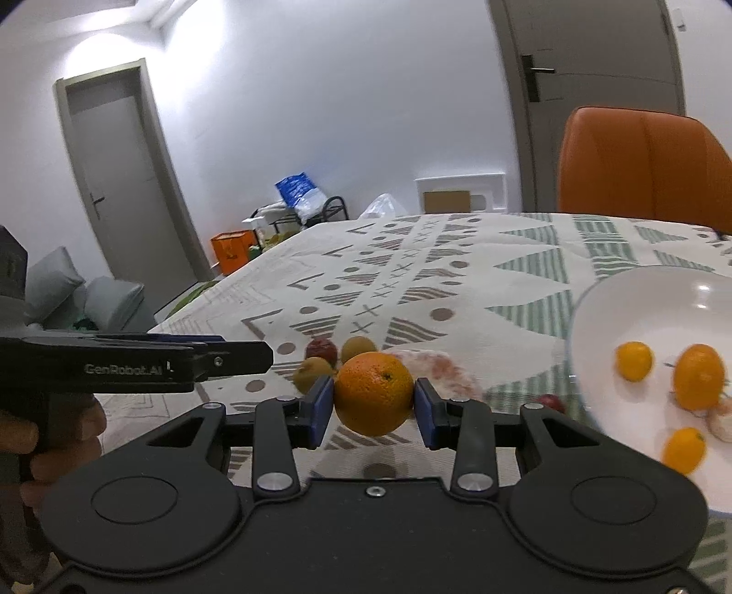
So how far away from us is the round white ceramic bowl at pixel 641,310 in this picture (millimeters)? around 192 mm
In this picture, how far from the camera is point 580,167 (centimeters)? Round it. around 52 cm
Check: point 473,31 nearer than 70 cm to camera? nope
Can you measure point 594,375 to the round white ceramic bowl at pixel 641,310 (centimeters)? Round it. around 9 cm
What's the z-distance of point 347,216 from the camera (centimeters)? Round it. around 201 cm
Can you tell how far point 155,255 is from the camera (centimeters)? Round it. around 233 cm
